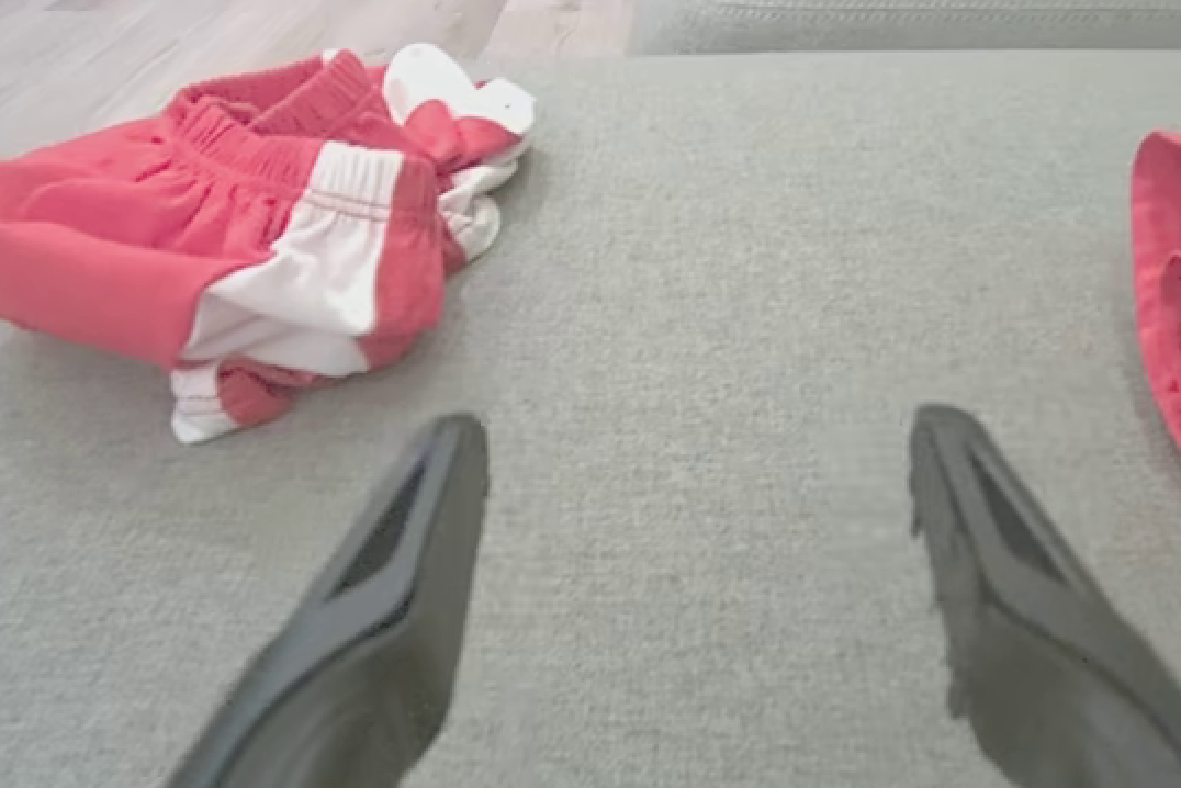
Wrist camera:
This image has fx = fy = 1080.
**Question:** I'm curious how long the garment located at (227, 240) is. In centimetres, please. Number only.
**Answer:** 16.7

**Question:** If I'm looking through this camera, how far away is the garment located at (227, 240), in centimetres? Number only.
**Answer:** 27.6

